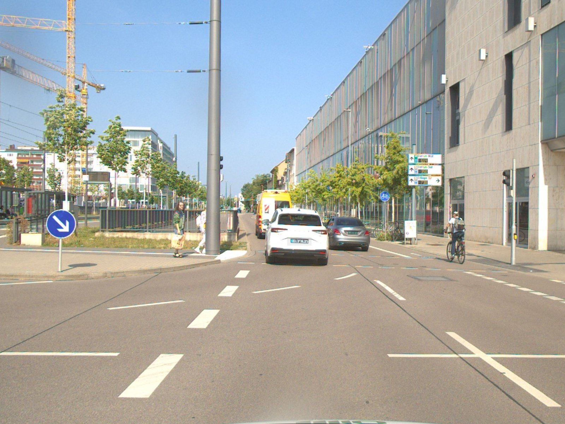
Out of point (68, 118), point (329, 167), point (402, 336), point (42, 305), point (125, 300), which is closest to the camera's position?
point (402, 336)

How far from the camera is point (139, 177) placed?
1749 inches

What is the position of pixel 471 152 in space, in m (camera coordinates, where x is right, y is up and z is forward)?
(10.75, 3.20, 31.93)

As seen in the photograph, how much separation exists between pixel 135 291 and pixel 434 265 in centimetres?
1103

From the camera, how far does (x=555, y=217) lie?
81.0 ft

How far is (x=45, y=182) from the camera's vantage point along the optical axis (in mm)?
72367

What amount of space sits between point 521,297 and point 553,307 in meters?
1.30

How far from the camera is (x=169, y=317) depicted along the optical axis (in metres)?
8.66

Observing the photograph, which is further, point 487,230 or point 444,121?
point 444,121

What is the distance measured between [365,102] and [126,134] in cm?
3191

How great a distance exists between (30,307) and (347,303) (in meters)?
5.29

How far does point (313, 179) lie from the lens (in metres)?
76.1

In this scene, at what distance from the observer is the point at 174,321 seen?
832 cm

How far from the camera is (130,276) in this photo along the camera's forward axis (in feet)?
43.7

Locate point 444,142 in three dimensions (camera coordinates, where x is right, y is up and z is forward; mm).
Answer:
(10387, 4253, 36084)

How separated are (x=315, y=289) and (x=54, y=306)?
16.7ft

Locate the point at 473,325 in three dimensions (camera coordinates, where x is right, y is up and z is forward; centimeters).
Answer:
(277, -158, 819)

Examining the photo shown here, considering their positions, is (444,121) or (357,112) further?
(357,112)

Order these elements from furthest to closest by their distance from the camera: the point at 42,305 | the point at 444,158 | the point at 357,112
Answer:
the point at 357,112 → the point at 444,158 → the point at 42,305

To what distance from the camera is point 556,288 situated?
43.1 feet

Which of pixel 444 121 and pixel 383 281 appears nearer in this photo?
pixel 383 281

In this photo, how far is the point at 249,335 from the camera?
24.8 ft

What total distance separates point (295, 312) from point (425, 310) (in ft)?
7.34
